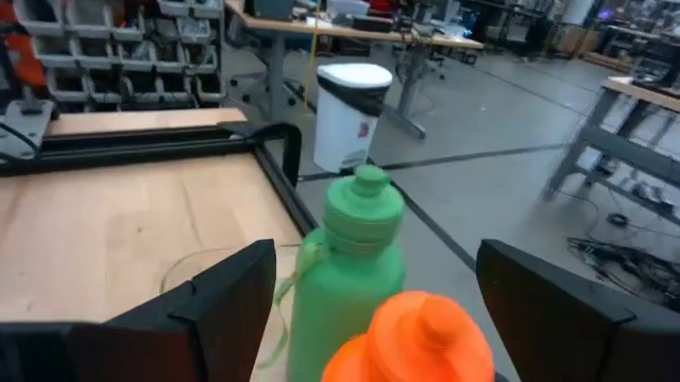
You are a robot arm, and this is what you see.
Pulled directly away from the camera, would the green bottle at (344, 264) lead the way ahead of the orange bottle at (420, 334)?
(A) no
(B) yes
B
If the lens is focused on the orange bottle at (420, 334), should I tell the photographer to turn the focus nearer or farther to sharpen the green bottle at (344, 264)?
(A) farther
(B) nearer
A
